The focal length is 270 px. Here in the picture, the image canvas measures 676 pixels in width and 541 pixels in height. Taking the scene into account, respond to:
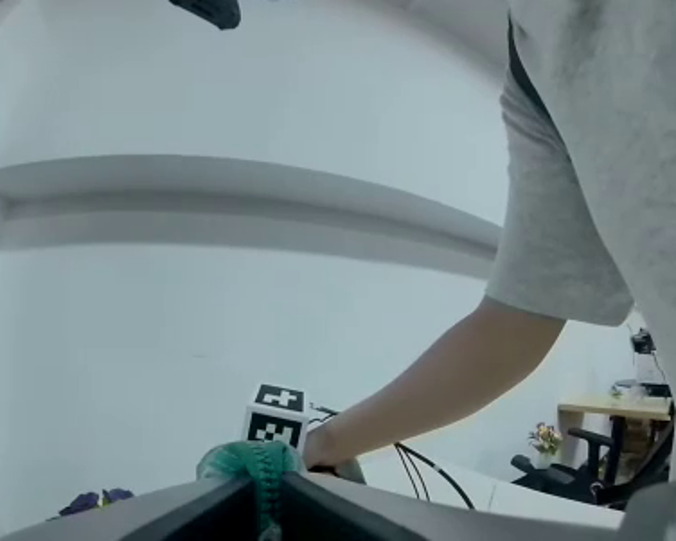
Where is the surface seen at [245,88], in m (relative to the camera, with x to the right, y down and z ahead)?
(-0.222, -0.513, 0.688)

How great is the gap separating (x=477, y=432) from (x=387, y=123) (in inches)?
46.14

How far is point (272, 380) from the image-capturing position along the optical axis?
634 millimetres

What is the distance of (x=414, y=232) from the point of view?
3.418ft

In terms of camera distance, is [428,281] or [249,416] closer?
[249,416]

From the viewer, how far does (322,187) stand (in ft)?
2.548

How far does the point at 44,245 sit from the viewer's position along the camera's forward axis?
446mm

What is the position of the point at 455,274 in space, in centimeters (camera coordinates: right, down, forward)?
(46.8, 0.3, 110.5)

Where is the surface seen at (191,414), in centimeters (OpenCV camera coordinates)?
(-33.6, 33.1, 50.9)

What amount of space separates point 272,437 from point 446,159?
107.5 centimetres

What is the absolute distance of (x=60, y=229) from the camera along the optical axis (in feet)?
1.572

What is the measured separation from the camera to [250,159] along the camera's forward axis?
61.7 centimetres

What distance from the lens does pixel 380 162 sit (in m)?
0.820

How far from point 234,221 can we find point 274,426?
1.995ft

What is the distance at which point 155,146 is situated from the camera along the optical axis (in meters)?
0.517

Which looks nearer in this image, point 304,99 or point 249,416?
point 249,416

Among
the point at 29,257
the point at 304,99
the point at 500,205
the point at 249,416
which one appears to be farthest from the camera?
the point at 500,205

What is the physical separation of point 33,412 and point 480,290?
158.0cm

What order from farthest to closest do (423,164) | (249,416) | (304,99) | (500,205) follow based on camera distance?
(500,205) > (423,164) > (304,99) > (249,416)

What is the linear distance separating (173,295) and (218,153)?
0.354 metres

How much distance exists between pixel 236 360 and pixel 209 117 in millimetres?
610

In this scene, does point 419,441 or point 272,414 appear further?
point 419,441

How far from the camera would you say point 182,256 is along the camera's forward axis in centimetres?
61.8
